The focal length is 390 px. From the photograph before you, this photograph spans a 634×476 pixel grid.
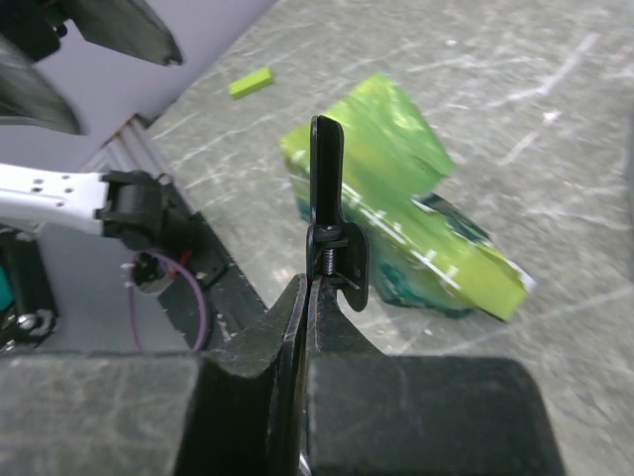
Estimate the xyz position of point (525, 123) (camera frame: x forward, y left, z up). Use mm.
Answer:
(470, -245, 137)

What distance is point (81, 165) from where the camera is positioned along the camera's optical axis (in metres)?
0.734

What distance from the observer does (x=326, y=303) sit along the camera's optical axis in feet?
0.364

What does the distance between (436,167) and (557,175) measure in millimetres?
207

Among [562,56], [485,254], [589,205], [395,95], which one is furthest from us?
[562,56]

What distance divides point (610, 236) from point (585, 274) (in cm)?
4.8

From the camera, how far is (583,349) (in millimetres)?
378

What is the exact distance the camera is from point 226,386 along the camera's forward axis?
0.132ft

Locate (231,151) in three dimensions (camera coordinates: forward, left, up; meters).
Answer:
(0.623, 0.149, 0.135)

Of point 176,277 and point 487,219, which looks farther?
point 176,277

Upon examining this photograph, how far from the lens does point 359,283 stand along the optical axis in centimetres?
15.1

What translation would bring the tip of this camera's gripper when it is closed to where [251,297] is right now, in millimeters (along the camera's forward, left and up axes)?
(375, 93, -64)

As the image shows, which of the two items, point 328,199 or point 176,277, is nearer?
point 328,199

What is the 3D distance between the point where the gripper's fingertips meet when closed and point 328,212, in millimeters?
28

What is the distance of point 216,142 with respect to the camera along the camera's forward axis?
0.641 m

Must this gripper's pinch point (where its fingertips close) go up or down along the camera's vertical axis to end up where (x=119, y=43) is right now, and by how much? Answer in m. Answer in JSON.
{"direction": "up", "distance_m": 0.097}

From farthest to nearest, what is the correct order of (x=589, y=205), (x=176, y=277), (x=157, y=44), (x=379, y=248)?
(x=176, y=277), (x=589, y=205), (x=379, y=248), (x=157, y=44)

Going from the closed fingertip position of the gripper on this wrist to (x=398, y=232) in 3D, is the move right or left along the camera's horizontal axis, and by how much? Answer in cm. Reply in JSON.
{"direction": "right", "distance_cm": 6.0}

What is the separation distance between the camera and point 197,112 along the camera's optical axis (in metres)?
0.680

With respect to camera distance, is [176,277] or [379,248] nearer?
[379,248]

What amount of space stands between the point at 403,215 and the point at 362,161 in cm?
6.7

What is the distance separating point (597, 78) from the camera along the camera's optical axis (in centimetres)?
45.7

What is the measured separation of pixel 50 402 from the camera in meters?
0.031

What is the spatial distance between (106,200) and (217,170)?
19.8cm

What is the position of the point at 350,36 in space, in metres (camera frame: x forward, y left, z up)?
(0.613, -0.041, 0.316)

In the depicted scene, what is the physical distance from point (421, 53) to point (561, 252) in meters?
0.334

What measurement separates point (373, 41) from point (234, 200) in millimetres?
324
